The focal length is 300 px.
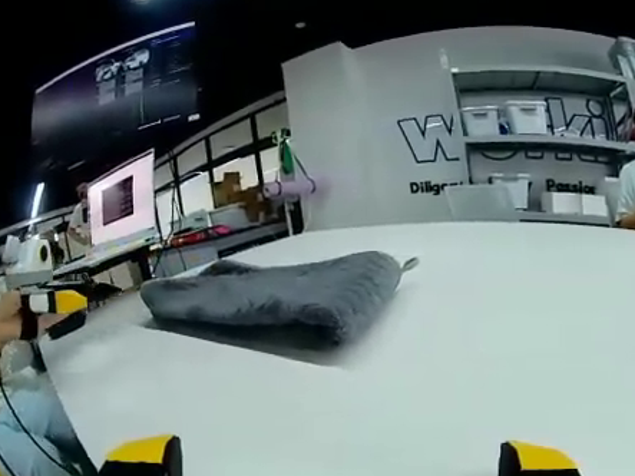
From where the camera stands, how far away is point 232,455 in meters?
0.135

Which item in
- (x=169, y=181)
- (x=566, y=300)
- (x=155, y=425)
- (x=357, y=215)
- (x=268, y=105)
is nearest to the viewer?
(x=155, y=425)

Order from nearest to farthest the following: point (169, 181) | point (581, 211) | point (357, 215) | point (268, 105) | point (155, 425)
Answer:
1. point (155, 425)
2. point (581, 211)
3. point (357, 215)
4. point (268, 105)
5. point (169, 181)

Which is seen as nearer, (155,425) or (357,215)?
(155,425)

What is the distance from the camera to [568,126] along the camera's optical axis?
187.3 cm

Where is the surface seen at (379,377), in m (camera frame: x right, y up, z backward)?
(0.043, -0.098, -0.195)

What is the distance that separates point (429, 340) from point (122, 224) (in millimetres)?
859

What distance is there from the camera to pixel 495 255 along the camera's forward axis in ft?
1.612

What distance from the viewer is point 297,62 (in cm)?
291.0

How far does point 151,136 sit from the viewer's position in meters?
0.742

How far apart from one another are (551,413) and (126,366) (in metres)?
0.393

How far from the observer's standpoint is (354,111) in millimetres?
2762

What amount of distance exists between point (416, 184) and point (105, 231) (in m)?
2.545

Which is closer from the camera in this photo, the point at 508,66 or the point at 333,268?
the point at 333,268

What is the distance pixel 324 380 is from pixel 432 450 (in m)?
0.102

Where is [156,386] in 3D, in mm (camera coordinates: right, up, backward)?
(-150, -126, -224)

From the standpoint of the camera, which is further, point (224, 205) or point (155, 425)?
point (224, 205)

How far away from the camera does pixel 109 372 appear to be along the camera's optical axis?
0.859 feet

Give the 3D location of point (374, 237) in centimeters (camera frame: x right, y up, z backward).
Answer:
(17.7, 0.4, -93.4)

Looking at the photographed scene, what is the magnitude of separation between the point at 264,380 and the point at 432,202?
8.986ft

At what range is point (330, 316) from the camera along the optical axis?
229 millimetres

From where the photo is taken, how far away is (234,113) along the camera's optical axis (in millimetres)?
4294

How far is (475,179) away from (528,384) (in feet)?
8.771
